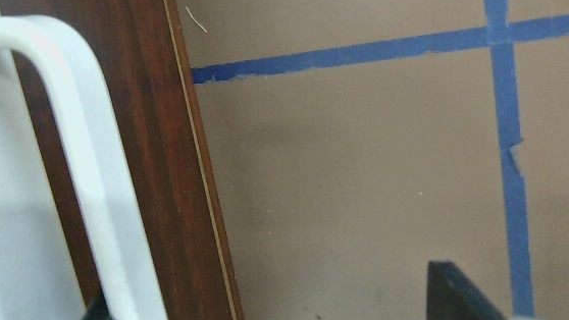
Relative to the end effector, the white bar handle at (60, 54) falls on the left.
